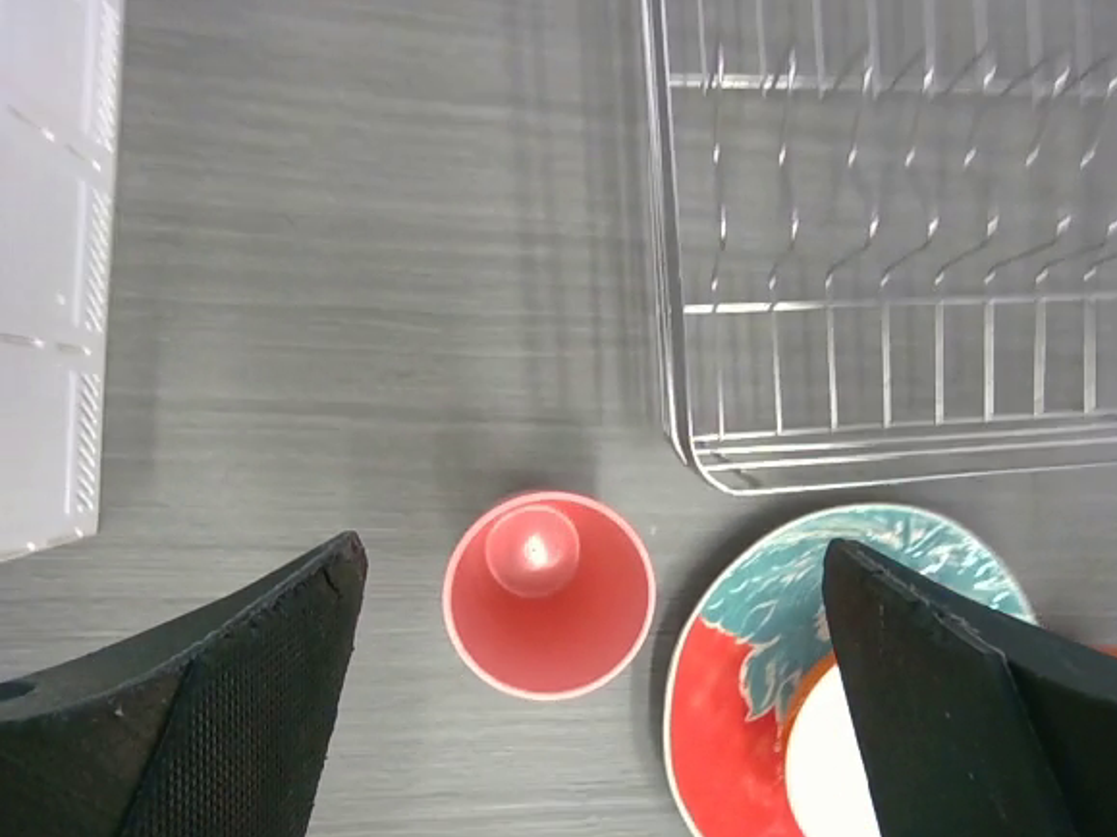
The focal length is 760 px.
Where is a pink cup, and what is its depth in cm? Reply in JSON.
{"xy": [552, 596], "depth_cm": 37.0}
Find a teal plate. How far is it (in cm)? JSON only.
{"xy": [743, 674], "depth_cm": 39.3}
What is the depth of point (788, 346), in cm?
40.1
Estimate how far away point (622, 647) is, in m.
0.299
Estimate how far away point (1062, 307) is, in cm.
42.9
